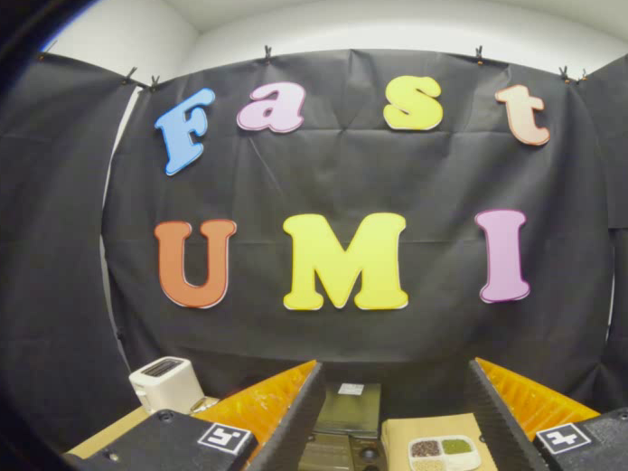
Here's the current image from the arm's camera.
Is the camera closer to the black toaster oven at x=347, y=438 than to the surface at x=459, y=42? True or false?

true

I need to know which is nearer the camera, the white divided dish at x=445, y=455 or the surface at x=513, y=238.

Closer: the white divided dish at x=445, y=455

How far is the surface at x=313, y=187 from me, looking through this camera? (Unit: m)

0.855 m, roughly.

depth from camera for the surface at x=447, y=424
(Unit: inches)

Around 22.3 in.

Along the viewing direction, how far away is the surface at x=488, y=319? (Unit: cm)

Estimated at 69.0 cm.

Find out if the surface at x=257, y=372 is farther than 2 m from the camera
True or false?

false

